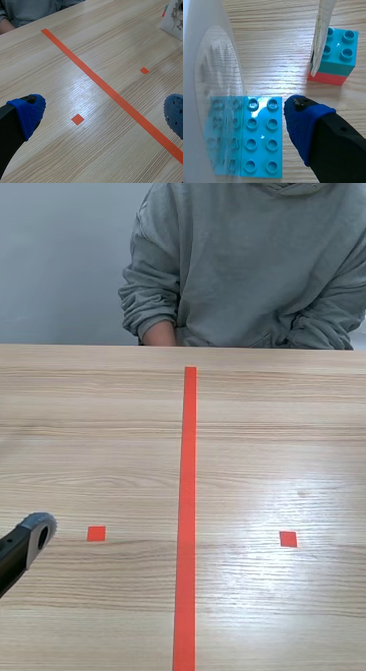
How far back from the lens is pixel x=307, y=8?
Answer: The depth is 24.9 cm.
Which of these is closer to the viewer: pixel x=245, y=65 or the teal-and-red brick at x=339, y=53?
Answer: Should be the teal-and-red brick at x=339, y=53.
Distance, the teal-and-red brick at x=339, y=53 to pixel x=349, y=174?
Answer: 11.4 cm
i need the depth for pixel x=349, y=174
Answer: Approximately 8.6 cm.
